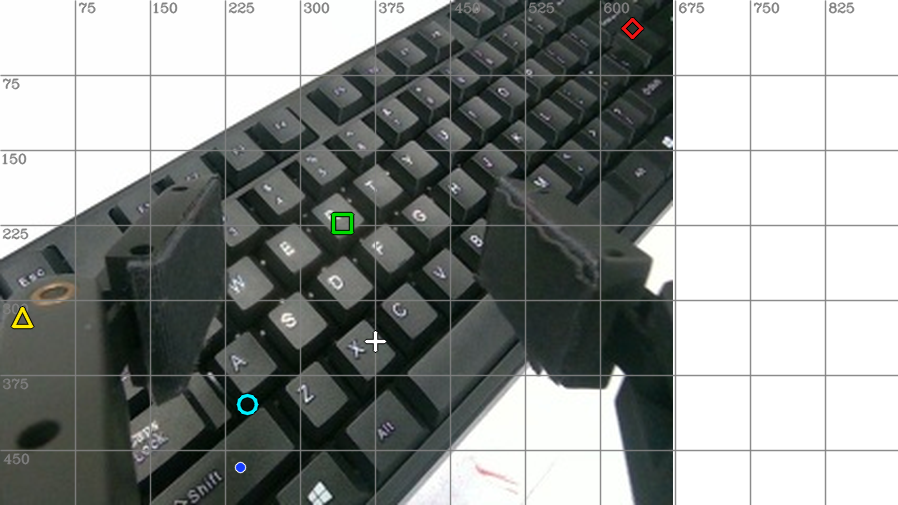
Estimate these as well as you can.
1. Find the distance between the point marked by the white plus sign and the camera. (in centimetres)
The camera is 13.4 cm from the point marked by the white plus sign.
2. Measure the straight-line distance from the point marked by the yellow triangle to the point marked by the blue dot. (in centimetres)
Roughly 7.0 cm in a straight line.
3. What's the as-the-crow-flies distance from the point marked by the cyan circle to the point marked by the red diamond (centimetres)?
23.8 cm or so.
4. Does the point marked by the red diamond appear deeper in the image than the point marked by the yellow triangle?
yes
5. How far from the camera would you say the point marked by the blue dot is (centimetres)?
Looks like 11.5 cm.
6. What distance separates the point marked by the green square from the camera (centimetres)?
Roughly 14.9 cm.
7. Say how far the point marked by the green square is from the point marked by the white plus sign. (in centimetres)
Looks like 4.0 cm.
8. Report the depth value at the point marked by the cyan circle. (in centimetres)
The point marked by the cyan circle sits about 12.4 cm away.
